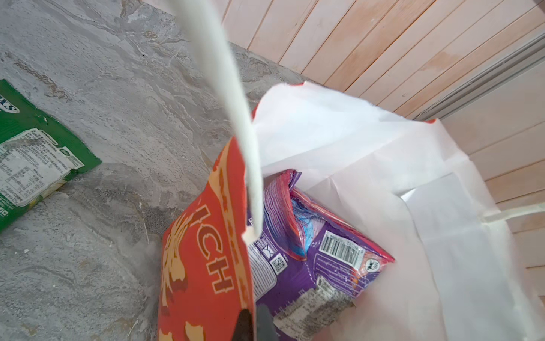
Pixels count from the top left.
Comparing the point at (345,64) with the point at (118,92), the object at greater depth is the point at (345,64).
Straight-line distance, the point at (497,104) to the point at (342,263): 69.9 centimeters.
The point at (77,272) and the point at (118,92) sit about 22.7 centimeters from each other.
The depth at the point at (497,104) is 66.1 centimeters.
